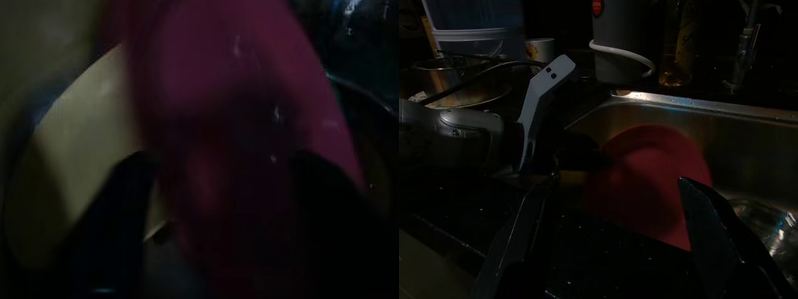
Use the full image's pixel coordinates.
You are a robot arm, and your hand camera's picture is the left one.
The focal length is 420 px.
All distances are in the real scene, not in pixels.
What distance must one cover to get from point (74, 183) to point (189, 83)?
0.375 feet

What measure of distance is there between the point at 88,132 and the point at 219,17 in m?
0.11

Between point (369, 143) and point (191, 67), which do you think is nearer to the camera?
point (191, 67)

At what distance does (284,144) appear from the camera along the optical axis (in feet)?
0.74

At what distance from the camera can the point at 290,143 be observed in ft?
0.77

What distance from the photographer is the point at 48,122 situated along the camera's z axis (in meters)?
0.26

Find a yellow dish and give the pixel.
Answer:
(79, 170)

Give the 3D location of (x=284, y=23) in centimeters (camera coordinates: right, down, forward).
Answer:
(4.7, -7.0, 23.1)

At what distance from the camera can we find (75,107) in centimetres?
26.3

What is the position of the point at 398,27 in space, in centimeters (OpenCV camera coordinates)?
(18.0, -11.1, 37.7)

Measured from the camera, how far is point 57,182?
10.11 inches

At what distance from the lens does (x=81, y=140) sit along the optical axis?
0.858 ft

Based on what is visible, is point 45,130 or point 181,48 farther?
point 45,130

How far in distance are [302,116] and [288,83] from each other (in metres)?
0.02

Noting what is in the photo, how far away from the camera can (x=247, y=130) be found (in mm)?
203

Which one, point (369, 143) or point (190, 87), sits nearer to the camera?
point (190, 87)

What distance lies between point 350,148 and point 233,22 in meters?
0.10

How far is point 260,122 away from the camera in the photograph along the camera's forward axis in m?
0.22
